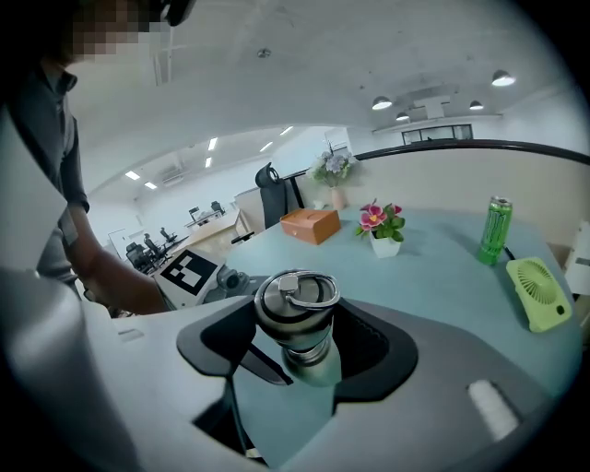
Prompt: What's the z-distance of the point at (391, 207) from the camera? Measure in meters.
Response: approx. 0.29 m

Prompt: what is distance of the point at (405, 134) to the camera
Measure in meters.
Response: approx. 4.30 m

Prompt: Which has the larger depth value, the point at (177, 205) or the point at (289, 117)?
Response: the point at (177, 205)

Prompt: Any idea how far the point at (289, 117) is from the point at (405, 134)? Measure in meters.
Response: approx. 5.41 m

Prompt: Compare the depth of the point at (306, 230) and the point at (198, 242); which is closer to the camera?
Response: the point at (306, 230)

